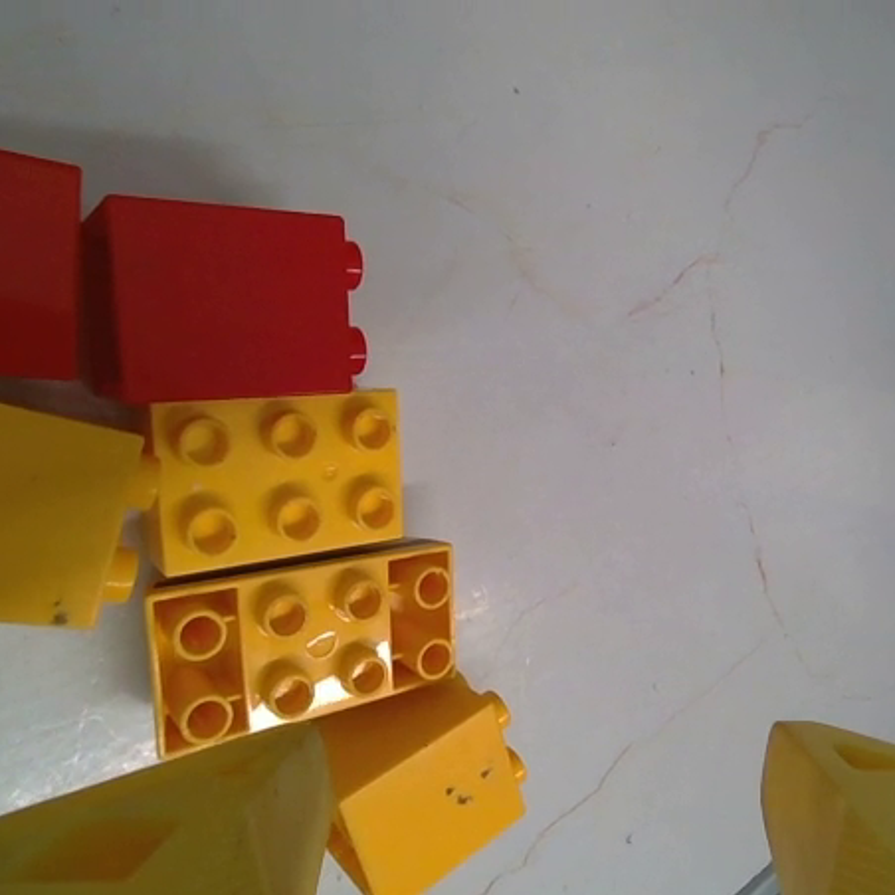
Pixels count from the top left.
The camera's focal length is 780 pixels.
- the yellow brick at pixel (x=268, y=648) width: 31 millimeters
- which farther the yellow lego at pixel (x=12, y=496) or the yellow brick at pixel (x=268, y=648): The yellow brick
- length estimate for the yellow brick at pixel (x=268, y=648): 62 millimeters
